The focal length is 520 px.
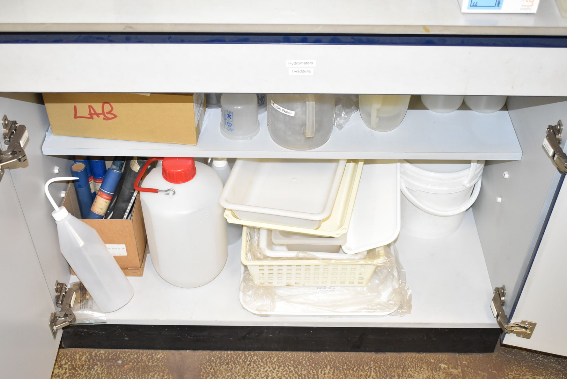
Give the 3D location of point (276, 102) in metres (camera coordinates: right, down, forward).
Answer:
(-0.01, -0.19, 1.13)

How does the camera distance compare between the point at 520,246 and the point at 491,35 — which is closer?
the point at 491,35

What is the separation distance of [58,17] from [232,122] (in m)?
0.41

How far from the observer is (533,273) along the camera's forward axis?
117cm

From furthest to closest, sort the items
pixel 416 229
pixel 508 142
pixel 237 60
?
pixel 416 229 → pixel 508 142 → pixel 237 60

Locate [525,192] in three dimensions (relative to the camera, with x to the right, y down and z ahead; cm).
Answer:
(54, 1, 118)

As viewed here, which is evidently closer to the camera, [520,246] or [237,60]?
[237,60]

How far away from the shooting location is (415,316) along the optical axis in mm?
1332

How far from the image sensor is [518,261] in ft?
4.00

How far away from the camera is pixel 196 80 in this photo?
930 mm

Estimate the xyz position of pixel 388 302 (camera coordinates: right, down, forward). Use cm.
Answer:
(27, 29, 134)

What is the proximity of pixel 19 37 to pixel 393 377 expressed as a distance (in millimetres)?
1150

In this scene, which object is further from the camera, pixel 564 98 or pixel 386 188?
pixel 386 188

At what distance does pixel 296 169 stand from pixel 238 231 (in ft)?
0.92

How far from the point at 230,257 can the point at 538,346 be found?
0.82 metres

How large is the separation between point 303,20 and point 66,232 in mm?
713

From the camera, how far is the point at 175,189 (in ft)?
4.01

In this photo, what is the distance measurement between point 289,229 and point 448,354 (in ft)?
1.92

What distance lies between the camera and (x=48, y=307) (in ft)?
4.02

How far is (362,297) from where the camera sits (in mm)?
1358

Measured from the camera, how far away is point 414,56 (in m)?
0.90

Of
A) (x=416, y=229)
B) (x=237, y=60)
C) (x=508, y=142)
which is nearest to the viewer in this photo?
(x=237, y=60)

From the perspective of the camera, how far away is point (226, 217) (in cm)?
123
